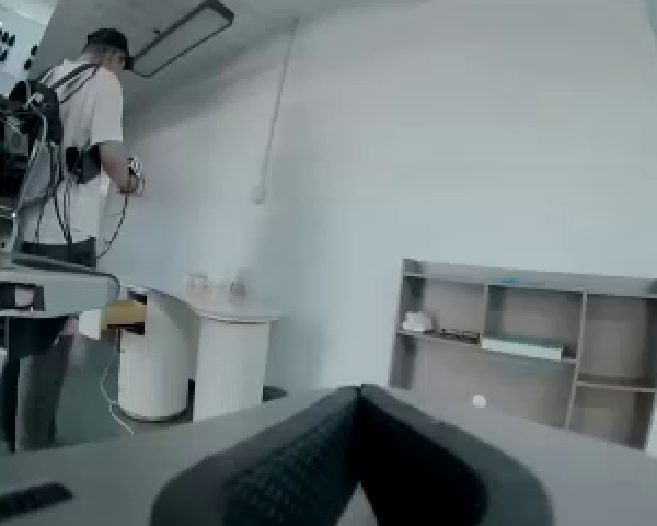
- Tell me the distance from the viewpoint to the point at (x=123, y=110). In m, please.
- 3.754 metres
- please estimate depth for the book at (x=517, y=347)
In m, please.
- 0.877 metres
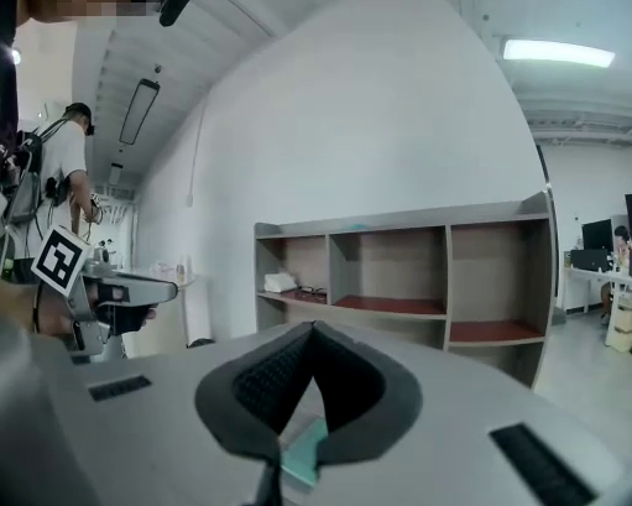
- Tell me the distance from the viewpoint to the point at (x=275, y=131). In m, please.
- 0.796 metres
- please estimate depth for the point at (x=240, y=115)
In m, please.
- 0.958 metres
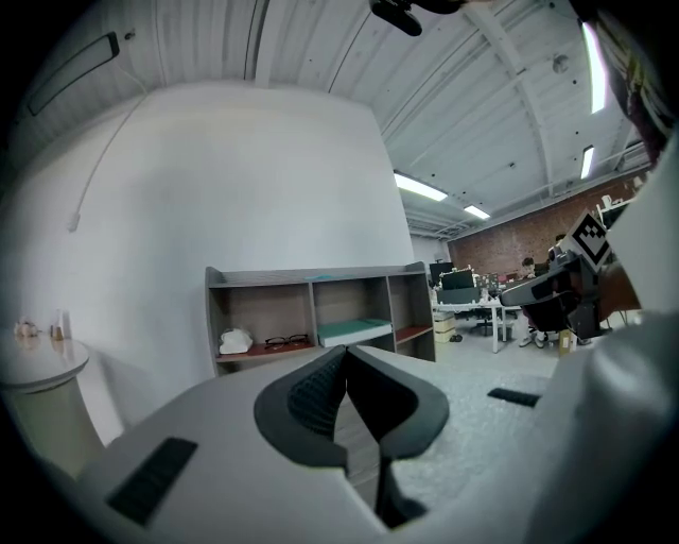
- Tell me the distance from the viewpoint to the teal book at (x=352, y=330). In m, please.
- 0.494 metres
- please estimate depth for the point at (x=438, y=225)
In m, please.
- 4.125 metres
